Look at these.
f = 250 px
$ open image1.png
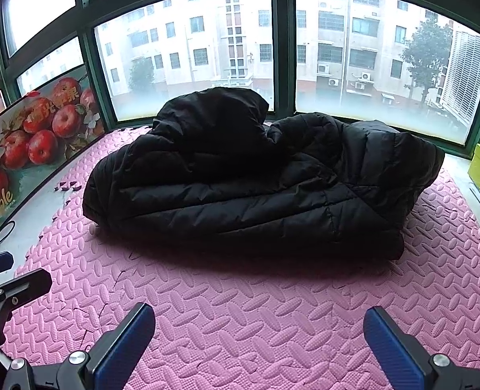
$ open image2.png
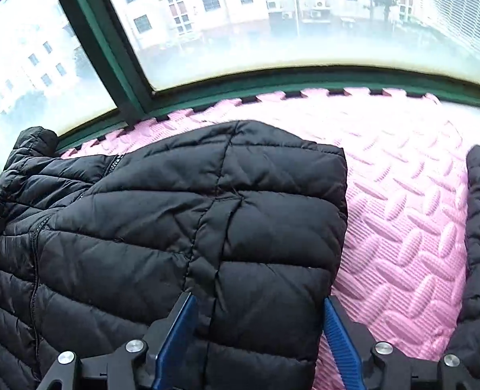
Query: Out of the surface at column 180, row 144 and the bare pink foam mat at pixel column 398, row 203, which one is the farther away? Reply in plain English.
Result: Between the surface at column 180, row 144 and the bare pink foam mat at pixel column 398, row 203, the one lying at greater depth is the surface at column 180, row 144.
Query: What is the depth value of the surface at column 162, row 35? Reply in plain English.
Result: The surface at column 162, row 35 appears at a camera distance of 221 millimeters.
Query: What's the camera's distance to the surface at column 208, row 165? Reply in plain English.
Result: Looking through the camera, the surface at column 208, row 165 is about 160 millimeters away.
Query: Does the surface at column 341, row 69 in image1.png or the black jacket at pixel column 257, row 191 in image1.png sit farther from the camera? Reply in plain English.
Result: As for the surface at column 341, row 69 in image1.png and the black jacket at pixel column 257, row 191 in image1.png, the farther away is the surface at column 341, row 69 in image1.png.
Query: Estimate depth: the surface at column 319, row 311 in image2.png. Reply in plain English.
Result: The camera sees the surface at column 319, row 311 in image2.png at a depth of 104 millimeters.
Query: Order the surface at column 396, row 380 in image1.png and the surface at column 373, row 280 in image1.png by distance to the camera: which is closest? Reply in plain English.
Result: Measured from the camera, the closer of the surface at column 396, row 380 in image1.png and the surface at column 373, row 280 in image1.png is the surface at column 396, row 380 in image1.png.
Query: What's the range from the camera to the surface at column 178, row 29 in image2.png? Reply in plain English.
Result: The surface at column 178, row 29 in image2.png appears at a camera distance of 217 millimeters.
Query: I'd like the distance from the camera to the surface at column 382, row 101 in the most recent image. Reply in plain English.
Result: The surface at column 382, row 101 in the most recent image appears at a camera distance of 219 millimeters.
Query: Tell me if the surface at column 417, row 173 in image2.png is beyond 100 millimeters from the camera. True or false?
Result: True.
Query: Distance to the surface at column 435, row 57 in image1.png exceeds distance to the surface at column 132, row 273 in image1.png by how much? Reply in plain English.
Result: Relative to the surface at column 132, row 273 in image1.png, the surface at column 435, row 57 in image1.png is further back by 105 millimeters.
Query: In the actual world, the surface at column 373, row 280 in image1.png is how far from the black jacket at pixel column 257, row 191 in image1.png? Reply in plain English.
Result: The 3D distance between the surface at column 373, row 280 in image1.png and the black jacket at pixel column 257, row 191 in image1.png comes to 157 millimeters.
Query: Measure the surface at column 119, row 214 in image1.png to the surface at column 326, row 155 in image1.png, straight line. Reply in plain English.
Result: Measured point to point, the surface at column 119, row 214 in image1.png and the surface at column 326, row 155 in image1.png are 250 millimeters apart.
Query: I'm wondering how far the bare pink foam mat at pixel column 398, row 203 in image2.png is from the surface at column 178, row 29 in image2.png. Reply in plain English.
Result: The direct distance between the surface at column 178, row 29 in image2.png and the bare pink foam mat at pixel column 398, row 203 in image2.png works out to 263 millimeters.
